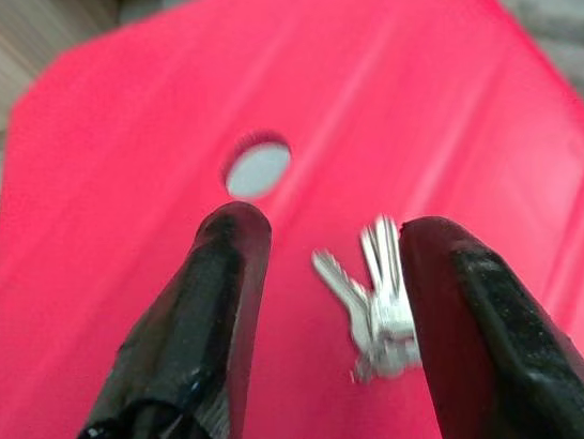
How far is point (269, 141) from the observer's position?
0.616ft

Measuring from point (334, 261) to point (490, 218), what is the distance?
0.179 feet

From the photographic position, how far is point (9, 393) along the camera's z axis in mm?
165

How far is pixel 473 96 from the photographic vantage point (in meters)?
0.165

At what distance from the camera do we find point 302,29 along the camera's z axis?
20.8 cm

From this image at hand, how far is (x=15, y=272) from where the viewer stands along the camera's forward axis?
190 mm

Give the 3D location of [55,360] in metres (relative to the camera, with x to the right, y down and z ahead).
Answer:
(-0.090, 0.053, 0.165)

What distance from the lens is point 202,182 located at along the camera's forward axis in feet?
0.600

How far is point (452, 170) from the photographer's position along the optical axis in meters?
0.154

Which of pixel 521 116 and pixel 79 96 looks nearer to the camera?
pixel 521 116

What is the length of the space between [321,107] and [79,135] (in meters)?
0.126

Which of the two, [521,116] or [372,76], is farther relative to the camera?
[372,76]

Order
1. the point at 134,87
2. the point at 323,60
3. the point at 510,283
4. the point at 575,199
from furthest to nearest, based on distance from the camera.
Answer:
the point at 134,87, the point at 323,60, the point at 575,199, the point at 510,283

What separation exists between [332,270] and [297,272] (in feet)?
0.040

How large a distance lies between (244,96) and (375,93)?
0.201 ft

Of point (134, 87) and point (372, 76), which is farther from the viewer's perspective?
point (134, 87)

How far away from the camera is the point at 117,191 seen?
7.62 inches

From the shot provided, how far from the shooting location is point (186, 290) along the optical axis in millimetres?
64

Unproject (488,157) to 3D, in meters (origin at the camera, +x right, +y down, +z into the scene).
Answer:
(0.071, -0.022, 0.153)

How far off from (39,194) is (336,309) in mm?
158

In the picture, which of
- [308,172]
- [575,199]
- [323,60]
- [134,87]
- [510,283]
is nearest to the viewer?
[510,283]

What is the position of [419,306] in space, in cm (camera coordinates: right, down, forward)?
(2.6, 1.8, 8.7)

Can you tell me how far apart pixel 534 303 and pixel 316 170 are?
4.49 inches
